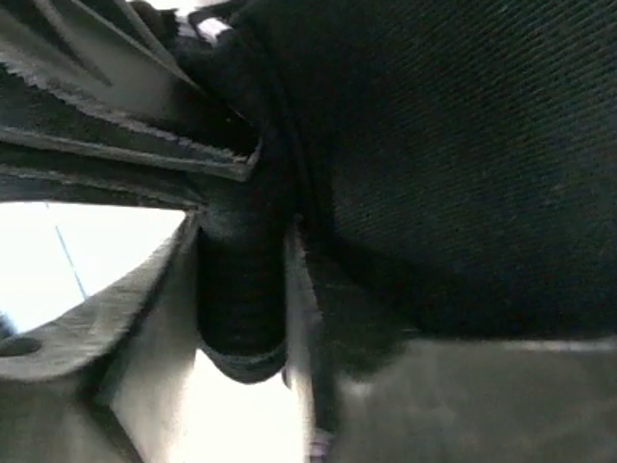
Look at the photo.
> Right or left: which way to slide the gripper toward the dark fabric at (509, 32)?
Right
